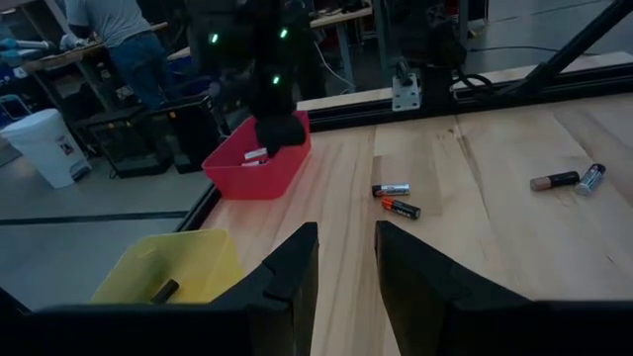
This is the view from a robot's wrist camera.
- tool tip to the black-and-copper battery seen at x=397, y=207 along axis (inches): 10
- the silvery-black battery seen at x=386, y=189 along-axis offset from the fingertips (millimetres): 301
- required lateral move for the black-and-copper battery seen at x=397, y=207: right
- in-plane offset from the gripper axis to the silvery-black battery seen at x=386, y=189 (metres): 0.08 to the right, 0.10 down
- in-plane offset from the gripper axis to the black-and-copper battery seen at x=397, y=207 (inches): 3 to the right, 4 down
